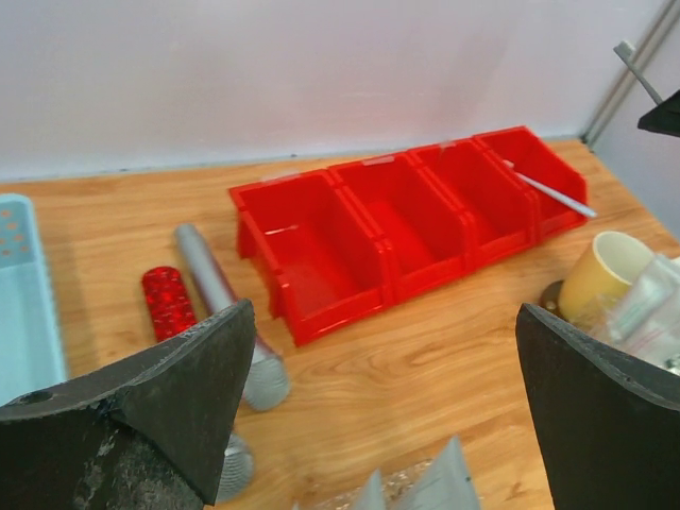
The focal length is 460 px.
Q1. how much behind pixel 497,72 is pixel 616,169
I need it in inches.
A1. approx. 6 in

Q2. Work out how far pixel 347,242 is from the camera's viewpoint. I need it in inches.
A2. approx. 21 in

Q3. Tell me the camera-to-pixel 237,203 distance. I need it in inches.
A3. approx. 19 in

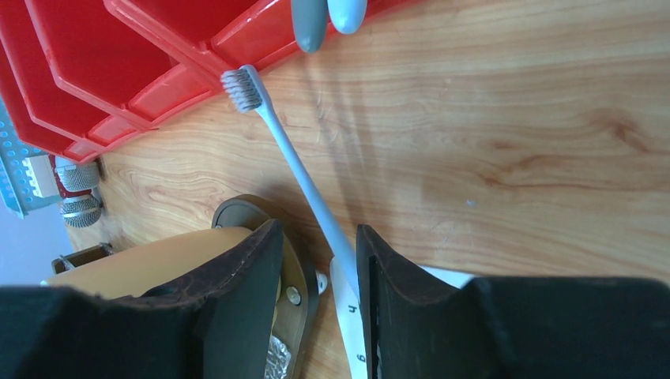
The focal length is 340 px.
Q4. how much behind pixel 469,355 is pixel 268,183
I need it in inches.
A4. approx. 8 in

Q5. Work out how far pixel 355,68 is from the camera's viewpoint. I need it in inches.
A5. approx. 7 in

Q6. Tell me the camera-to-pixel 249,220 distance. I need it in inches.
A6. approx. 9 in

